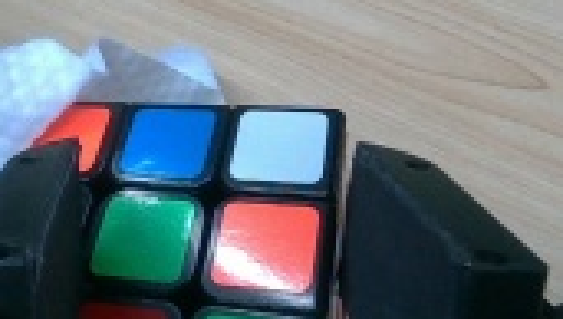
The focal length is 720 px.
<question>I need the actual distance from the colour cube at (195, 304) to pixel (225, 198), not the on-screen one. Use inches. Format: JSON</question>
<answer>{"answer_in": 0.6}</answer>
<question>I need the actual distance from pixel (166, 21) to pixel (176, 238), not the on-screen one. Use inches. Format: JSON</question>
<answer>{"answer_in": 5.6}</answer>
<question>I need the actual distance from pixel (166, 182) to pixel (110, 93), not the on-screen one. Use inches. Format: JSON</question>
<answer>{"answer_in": 1.4}</answer>
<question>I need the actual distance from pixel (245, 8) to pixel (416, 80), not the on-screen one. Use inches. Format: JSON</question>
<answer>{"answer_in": 2.3}</answer>
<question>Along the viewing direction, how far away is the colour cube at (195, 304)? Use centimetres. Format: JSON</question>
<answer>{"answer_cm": 8.9}</answer>
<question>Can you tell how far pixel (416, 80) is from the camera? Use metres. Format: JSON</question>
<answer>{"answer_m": 0.198}</answer>
